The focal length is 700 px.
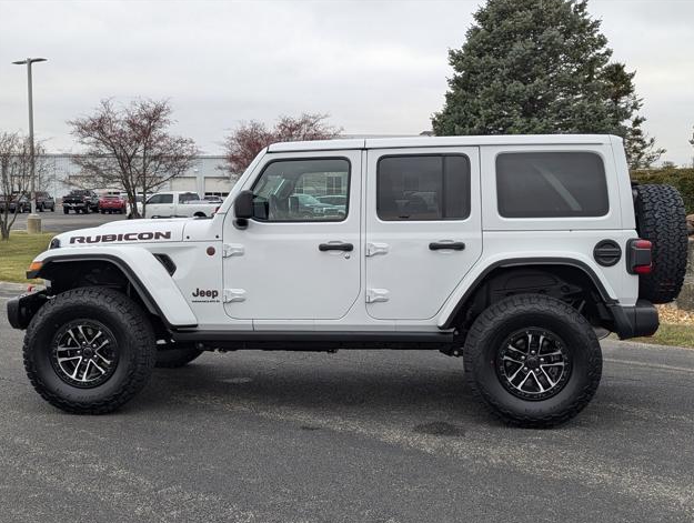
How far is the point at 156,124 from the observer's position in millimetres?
22299

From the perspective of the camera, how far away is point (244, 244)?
16.2 feet

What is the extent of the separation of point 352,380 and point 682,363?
3.22m

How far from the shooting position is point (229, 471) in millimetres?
3957

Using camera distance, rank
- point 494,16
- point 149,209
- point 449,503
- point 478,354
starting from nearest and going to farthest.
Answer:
point 449,503
point 478,354
point 494,16
point 149,209

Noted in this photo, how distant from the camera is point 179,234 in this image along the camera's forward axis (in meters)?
5.04

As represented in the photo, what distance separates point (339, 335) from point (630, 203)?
2.17 m

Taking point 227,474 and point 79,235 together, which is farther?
point 79,235

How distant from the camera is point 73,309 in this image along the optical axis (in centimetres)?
501

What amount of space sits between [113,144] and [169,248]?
18142 mm

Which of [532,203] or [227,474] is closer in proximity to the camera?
[227,474]

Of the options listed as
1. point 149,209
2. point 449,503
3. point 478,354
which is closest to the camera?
point 449,503

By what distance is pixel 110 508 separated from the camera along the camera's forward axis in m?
3.49

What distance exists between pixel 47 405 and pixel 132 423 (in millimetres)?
917

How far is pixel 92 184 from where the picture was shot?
926 inches

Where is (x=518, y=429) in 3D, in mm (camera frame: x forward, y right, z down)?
(4733, 1161, 1139)

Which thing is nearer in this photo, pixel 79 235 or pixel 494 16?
pixel 79 235

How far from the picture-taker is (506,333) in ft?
15.3

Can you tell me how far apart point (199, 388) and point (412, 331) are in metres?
2.06

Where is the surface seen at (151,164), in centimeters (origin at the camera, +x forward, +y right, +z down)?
(2314, -650, -321)

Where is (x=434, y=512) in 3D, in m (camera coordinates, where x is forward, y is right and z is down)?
(3.42, 0.43, 1.23)

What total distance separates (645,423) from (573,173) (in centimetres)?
179

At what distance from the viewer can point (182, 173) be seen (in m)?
24.5
